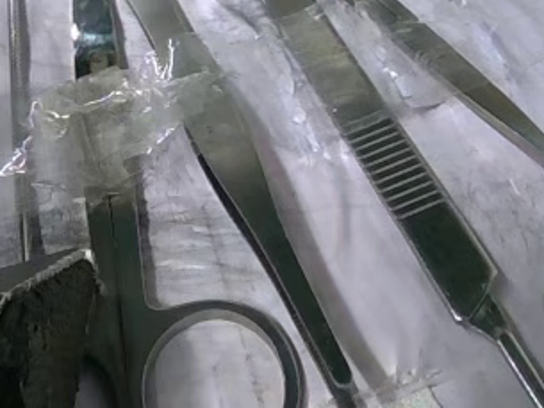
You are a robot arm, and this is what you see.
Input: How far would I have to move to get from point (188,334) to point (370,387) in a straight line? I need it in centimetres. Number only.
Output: 2.7
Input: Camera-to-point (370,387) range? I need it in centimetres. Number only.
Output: 9.5
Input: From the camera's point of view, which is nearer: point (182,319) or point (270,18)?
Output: point (182,319)
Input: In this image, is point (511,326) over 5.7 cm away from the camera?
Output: Yes.
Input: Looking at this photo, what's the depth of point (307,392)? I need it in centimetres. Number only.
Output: 9.5
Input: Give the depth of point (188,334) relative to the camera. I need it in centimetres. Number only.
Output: 10.2
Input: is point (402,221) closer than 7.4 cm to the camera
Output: No.
